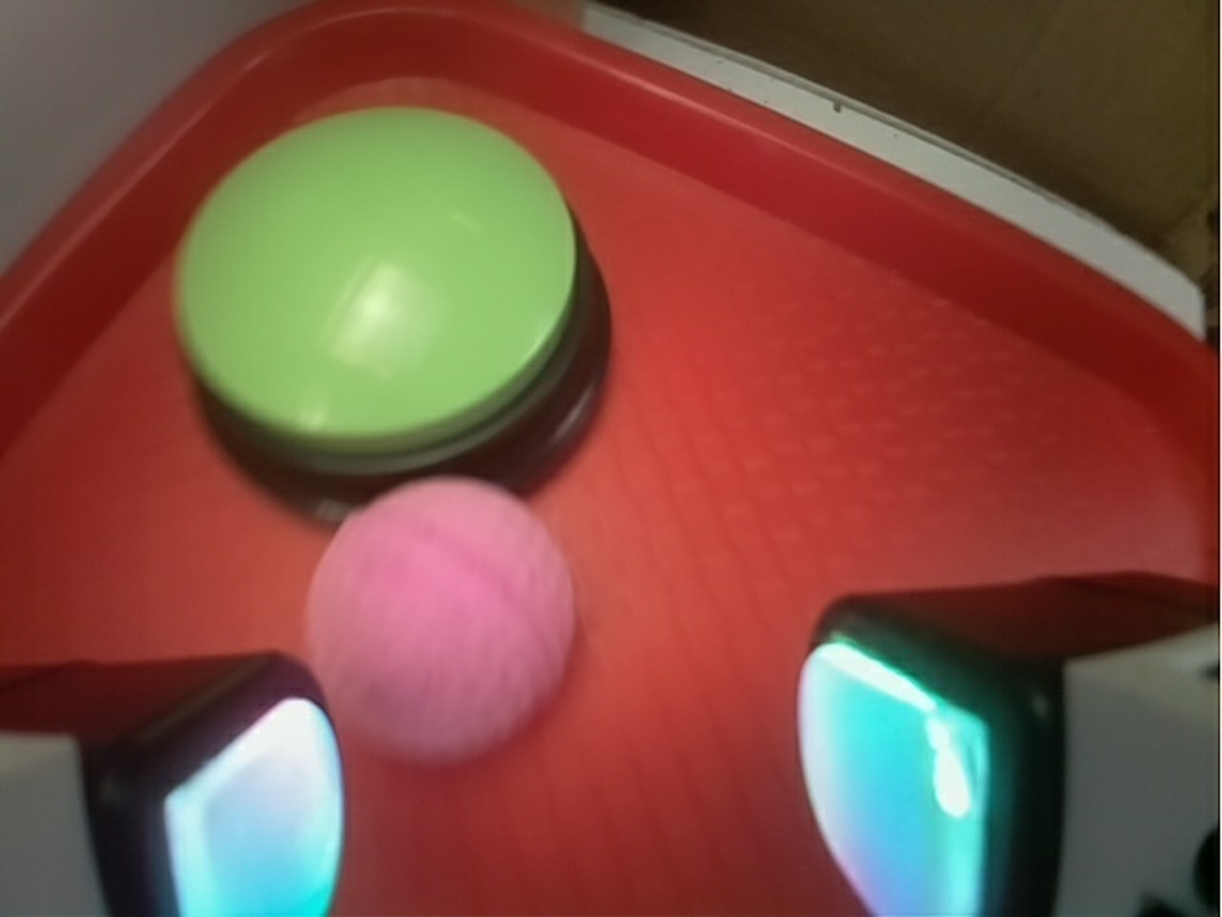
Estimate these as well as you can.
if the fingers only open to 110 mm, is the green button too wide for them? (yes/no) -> No
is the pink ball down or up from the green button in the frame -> Down
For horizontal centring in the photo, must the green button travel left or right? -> Right
